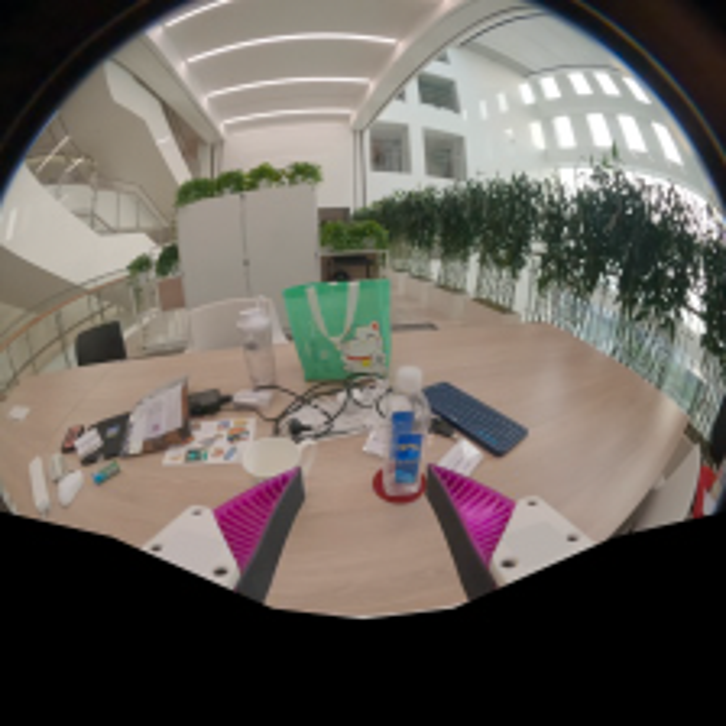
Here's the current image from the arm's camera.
<question>Give the 3D distance separating the dark blue flat case seen at x=474, y=416 and the point at x=215, y=393.</question>
<answer>63.8 cm.</answer>
<question>Where in the image do you see the wooden table, and how far from the camera (in centimetres)?</question>
<answer>x=536, y=471, 42.9 cm</answer>
<question>Point to a white cup, then give the depth in centimetres.</question>
<answer>x=273, y=458, 38.8 cm</answer>
<question>I wonder if the point at x=435, y=338 is further away from the camera than the point at x=361, y=387. Return a boolean.</question>
<answer>True</answer>
<question>Roughly how far is the point at x=293, y=150 from the point at x=277, y=218 in the actual scene?</question>
<answer>588.3 cm.</answer>
<question>Work out how far the green bag is from the camera's viewpoint.</question>
<answer>69.9 cm.</answer>
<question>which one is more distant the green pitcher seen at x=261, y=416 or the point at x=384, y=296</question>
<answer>I can't answer that: there isn't a green pitcher in the photo.</answer>
